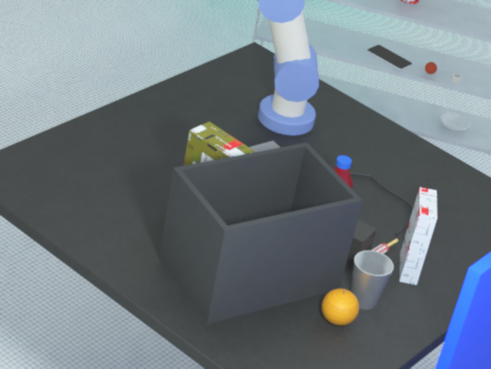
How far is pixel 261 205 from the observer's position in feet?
8.506

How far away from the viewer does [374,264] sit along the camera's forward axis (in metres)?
2.533

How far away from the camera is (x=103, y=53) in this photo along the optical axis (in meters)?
4.435

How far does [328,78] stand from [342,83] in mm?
53

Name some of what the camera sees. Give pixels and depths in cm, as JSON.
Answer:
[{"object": "box", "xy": [418, 235], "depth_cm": 254.4}]

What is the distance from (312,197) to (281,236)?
0.212m

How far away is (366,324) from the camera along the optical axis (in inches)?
98.01

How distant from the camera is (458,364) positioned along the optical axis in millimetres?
1975

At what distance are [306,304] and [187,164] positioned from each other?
1.260 feet

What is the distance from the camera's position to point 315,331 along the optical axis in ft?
8.029

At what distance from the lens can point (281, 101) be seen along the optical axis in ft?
9.759

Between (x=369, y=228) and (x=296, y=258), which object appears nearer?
(x=296, y=258)

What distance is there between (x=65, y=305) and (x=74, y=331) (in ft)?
0.330

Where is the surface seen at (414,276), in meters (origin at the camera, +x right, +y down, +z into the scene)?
(0.339, 0.184, 2.601)

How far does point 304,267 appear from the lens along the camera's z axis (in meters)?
2.465

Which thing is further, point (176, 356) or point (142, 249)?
point (176, 356)

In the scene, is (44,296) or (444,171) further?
(44,296)

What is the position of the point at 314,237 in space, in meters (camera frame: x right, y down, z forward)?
(0.129, 0.098, 2.427)
